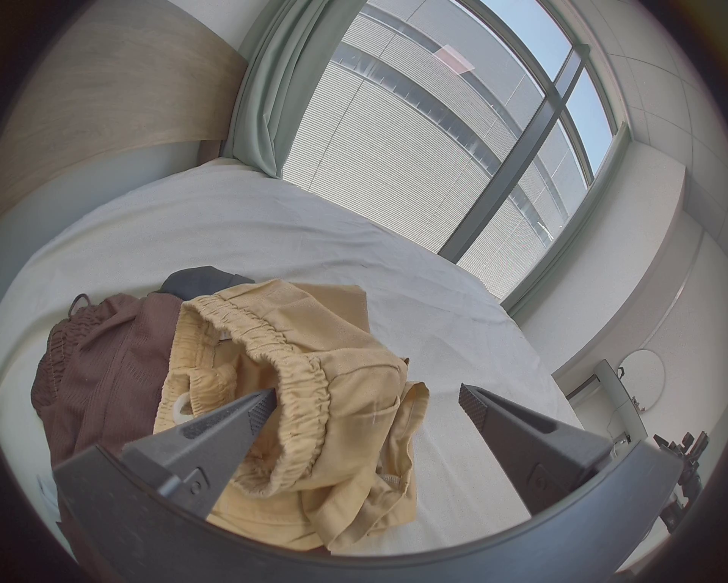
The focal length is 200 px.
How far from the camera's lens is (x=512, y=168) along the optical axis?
102.4 cm

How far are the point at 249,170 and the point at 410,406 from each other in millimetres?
991

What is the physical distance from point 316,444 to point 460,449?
303mm

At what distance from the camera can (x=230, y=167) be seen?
2.043 ft

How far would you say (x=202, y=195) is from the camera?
1.304 ft

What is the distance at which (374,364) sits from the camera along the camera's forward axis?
12.8cm

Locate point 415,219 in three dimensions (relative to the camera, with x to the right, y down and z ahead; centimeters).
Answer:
(35.7, -49.6, 127.5)

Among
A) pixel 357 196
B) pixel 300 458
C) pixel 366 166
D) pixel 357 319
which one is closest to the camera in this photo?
pixel 300 458

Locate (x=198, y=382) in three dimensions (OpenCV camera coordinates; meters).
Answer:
(-0.121, 0.066, 0.109)

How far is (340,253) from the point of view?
0.542 m

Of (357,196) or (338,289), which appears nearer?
(338,289)

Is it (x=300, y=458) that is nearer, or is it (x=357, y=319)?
(x=300, y=458)

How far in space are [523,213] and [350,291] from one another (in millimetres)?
1736

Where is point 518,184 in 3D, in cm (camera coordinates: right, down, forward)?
(113.1, -78.2, 108.3)

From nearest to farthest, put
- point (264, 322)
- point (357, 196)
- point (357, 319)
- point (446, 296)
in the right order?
1. point (264, 322)
2. point (357, 319)
3. point (446, 296)
4. point (357, 196)

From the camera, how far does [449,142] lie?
37.76 inches

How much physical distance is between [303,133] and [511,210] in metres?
1.495

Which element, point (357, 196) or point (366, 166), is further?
point (357, 196)

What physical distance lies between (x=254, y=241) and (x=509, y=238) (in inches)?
70.06

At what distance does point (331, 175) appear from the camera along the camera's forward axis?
97.9 centimetres

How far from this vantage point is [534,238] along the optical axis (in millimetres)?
1401

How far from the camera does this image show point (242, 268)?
303 mm

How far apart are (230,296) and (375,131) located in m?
1.134
